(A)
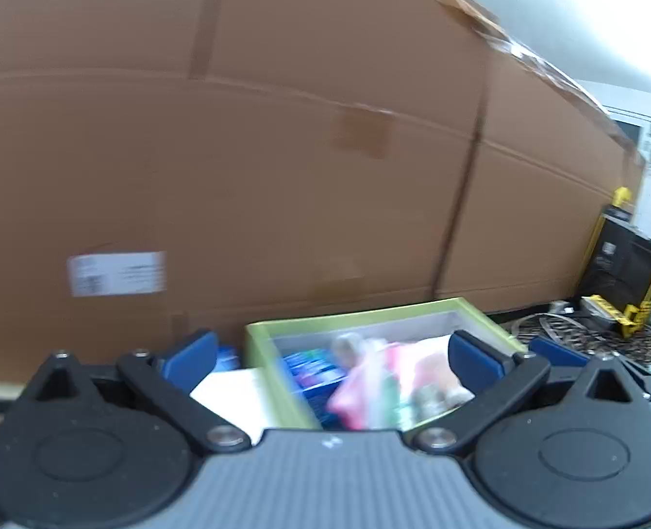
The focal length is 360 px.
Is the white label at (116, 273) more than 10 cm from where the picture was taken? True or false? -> true
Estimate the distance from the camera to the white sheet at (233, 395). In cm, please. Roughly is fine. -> about 31 cm
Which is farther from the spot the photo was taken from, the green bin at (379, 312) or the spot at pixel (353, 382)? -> the green bin at (379, 312)
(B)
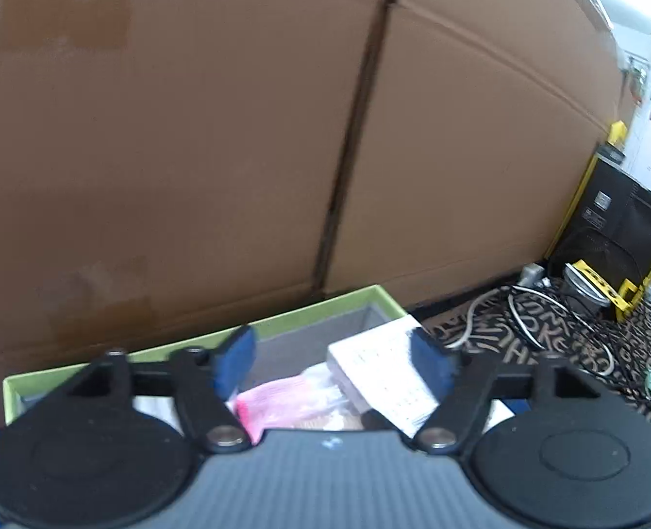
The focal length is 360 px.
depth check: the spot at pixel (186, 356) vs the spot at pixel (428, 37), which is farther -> the spot at pixel (428, 37)
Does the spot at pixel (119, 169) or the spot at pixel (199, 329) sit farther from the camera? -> the spot at pixel (199, 329)
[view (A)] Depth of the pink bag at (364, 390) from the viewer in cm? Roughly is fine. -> about 29 cm
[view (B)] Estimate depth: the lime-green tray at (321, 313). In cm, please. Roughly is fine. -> about 25 cm
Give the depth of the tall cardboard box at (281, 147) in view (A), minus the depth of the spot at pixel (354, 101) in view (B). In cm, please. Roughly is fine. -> 11 cm
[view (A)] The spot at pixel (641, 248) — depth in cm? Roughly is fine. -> about 58 cm
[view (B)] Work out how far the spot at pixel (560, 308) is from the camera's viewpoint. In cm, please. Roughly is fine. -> about 48 cm
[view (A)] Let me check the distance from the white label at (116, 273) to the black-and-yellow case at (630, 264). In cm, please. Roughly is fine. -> about 95 cm
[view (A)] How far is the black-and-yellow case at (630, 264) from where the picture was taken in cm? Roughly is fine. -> about 61 cm
